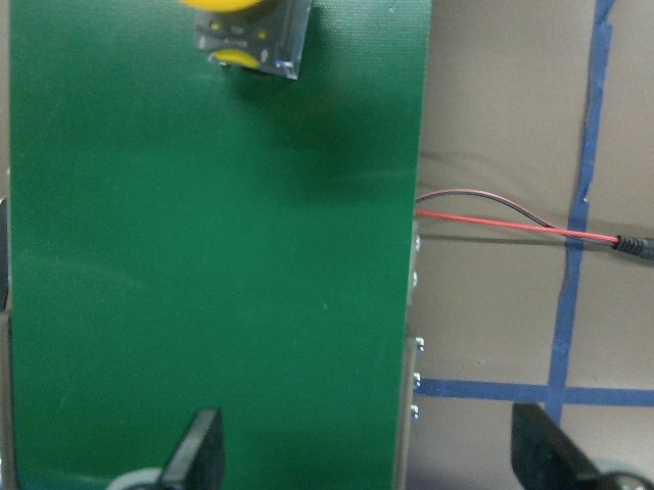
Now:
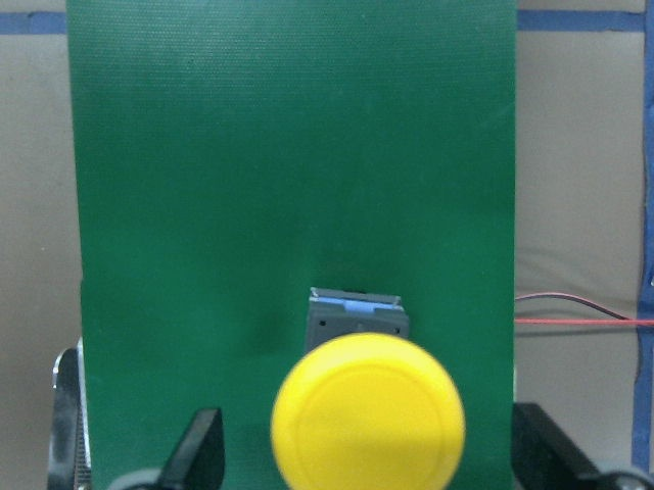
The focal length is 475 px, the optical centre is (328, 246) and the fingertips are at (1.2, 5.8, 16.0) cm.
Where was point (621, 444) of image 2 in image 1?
[540, 355]
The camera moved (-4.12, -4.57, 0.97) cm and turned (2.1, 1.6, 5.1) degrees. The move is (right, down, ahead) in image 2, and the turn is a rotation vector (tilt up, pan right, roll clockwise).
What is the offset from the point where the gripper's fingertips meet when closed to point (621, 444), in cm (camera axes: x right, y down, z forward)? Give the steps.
In image 1: (540, 355)
Lens distortion: small
Corrected for the turn = (540, 355) rotated by (-2.1, -1.6, -5.1) degrees = (536, 353)
Disparity in y = 353 - 444 = -91 px
Pixels from centre = 353 - 246 = 107 px
Depth = (focal length × move down - pixels from centre × move ahead) / disparity = (475 × (-4.57) - 107 × 0.97) / (-91) = (-2170.75 - 103.79) / (-91) = -2274.54 / (-91) = 25.0 cm
Right of the camera ≈ 15.6 cm
Down from the camera ≈ 10.5 cm
Offset = (right, down, depth) - fingertips = (15.6, 10.5, 25.0) - (1.2, 5.8, 16.0) = (14.4, 4.7, 9.0) cm
Between the fingers? no
